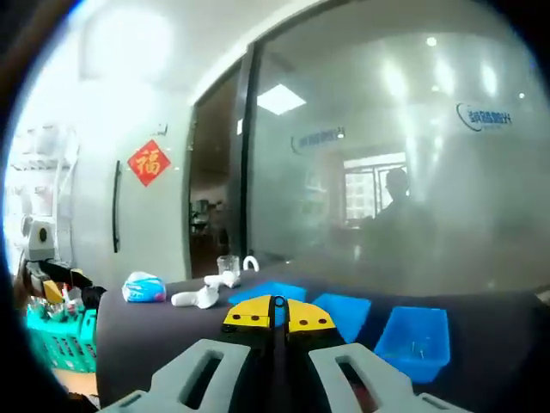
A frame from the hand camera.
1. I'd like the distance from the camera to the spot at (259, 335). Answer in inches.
The depth of the spot at (259, 335) is 2.5 inches.
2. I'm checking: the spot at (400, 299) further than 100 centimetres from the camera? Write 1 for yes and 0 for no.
0
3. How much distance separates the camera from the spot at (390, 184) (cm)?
In camera coordinates, the spot at (390, 184) has a depth of 47.2 centimetres.
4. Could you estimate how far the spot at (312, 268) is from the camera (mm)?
The spot at (312, 268) lies at roughly 658 millimetres from the camera.
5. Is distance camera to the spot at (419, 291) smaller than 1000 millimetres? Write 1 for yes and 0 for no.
1
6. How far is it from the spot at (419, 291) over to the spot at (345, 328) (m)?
The straight-line distance between the spot at (419, 291) and the spot at (345, 328) is 0.285 metres.
